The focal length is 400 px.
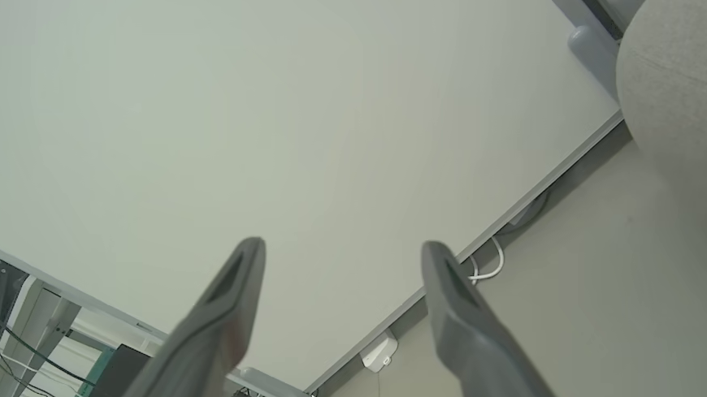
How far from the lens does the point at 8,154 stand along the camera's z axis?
673 millimetres

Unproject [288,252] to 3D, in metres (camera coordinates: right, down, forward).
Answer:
(-0.130, 0.107, 0.784)

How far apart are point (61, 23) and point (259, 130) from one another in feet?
1.062

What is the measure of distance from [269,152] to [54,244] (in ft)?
1.588

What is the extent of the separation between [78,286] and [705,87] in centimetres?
101.3

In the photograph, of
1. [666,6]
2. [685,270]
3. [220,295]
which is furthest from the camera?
[685,270]

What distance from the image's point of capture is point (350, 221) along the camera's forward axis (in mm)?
755

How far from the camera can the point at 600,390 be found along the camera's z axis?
509 millimetres

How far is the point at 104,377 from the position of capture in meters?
1.643

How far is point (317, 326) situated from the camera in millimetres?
877

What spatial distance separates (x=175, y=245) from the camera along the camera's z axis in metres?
0.768

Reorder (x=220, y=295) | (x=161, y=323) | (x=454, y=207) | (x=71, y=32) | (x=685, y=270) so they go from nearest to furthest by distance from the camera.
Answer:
(x=220, y=295) < (x=685, y=270) < (x=71, y=32) < (x=454, y=207) < (x=161, y=323)

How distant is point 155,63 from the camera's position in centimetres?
61.9

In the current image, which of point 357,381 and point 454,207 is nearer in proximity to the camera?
point 454,207

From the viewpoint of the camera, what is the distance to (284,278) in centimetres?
81.2

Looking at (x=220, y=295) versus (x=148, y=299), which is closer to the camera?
(x=220, y=295)

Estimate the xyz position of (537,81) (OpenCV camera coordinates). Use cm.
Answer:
(29.4, -18.7, 65.2)

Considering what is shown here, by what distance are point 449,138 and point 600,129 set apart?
26.3cm

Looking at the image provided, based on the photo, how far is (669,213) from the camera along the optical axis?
0.580 metres

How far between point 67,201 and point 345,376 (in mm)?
750

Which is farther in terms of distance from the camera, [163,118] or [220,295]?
[163,118]

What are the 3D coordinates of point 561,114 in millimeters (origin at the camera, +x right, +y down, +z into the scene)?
(347, -140, 677)

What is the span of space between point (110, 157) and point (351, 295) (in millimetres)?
524
